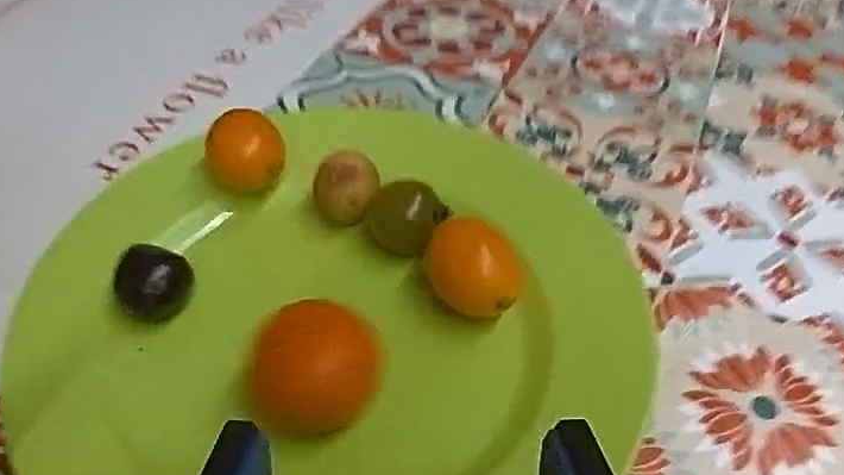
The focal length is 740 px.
To drag the dark plum at <155, 281> away from the larger orange fruit at <315, 368>, should I pull it leftward in the picture?
Yes
If you stood behind the lens, would the dark plum at <155, 281> be on your right compared to the larger orange fruit at <315, 368>?
No
